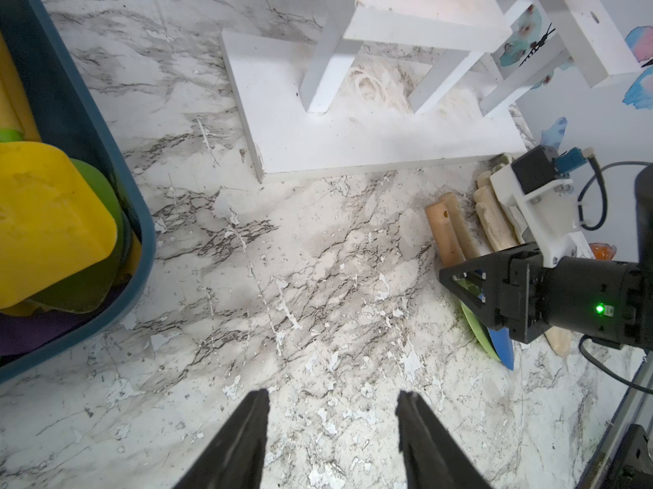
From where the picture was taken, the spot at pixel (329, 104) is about 11.5in away.
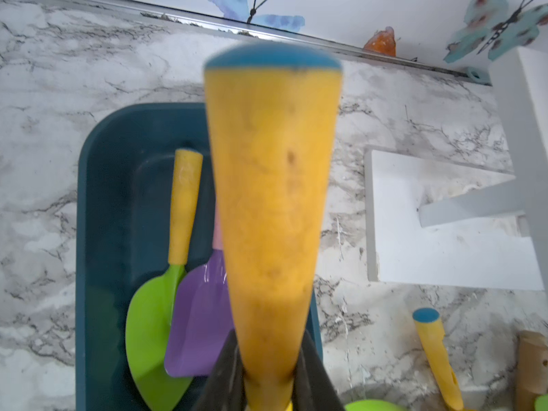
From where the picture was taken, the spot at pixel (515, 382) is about 11.2in away.
